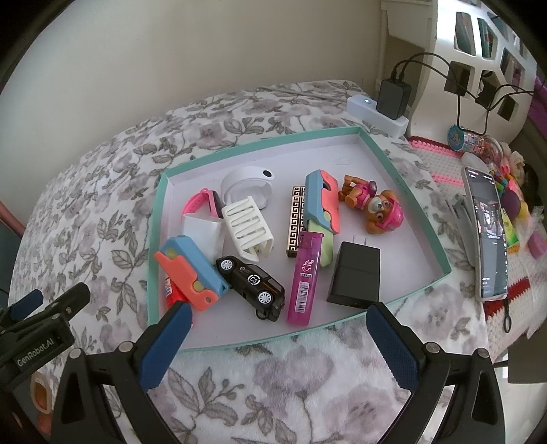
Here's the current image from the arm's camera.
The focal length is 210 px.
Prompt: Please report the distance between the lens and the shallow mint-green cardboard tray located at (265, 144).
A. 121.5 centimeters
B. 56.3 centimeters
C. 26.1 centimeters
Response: C

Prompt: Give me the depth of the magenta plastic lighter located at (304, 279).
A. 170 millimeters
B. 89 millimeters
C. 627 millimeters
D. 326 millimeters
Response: A

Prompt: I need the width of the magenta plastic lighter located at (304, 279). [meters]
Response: 0.019 meters

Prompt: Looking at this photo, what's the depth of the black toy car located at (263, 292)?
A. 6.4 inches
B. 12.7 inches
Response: A

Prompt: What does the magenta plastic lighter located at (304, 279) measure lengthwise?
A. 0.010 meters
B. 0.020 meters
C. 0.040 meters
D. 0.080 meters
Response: D

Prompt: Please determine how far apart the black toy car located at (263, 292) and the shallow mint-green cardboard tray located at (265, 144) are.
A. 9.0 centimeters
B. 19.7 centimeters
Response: B

